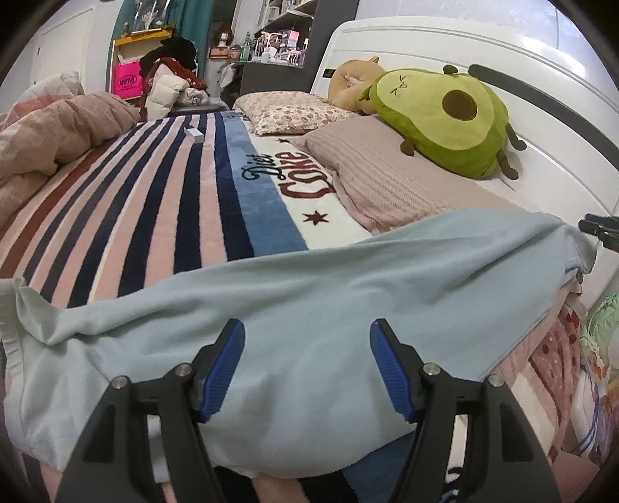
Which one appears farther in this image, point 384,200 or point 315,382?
point 384,200

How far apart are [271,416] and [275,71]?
1389 millimetres

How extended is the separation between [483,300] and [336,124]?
0.495 m

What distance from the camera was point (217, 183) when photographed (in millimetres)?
374

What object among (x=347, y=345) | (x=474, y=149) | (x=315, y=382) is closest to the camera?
(x=315, y=382)

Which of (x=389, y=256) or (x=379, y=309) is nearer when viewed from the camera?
(x=379, y=309)

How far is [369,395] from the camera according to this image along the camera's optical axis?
14.6 cm

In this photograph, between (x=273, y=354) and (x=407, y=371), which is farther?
(x=273, y=354)

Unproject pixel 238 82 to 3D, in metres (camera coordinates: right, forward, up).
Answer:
(-0.382, 0.986, 0.968)

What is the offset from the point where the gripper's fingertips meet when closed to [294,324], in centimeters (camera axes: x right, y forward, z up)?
(-1.1, 5.9, -1.7)

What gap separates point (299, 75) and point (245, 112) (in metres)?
0.526

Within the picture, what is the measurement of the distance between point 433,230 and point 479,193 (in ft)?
0.636

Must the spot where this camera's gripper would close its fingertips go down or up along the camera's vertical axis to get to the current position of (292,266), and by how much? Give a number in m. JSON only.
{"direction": "up", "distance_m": 0.029}

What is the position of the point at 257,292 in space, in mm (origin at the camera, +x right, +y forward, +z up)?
(-44, 200, -28)

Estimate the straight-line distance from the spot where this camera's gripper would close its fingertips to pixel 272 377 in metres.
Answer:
0.056

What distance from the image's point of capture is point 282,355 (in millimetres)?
167

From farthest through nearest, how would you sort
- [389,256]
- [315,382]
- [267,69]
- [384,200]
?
[267,69] > [384,200] > [389,256] > [315,382]

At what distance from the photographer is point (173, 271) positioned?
0.222m

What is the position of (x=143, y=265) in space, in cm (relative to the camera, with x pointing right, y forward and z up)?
(-18.3, 21.7, -0.5)

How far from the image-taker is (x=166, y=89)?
3.518ft

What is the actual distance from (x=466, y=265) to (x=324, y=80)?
1217 millimetres

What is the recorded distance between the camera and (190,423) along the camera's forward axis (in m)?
0.048

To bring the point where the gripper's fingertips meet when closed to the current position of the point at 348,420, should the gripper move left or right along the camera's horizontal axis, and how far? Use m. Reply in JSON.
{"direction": "right", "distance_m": 0.027}

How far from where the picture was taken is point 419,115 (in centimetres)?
40.3

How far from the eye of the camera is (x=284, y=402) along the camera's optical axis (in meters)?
0.135

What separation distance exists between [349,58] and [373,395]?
1225 millimetres

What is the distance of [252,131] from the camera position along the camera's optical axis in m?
0.636
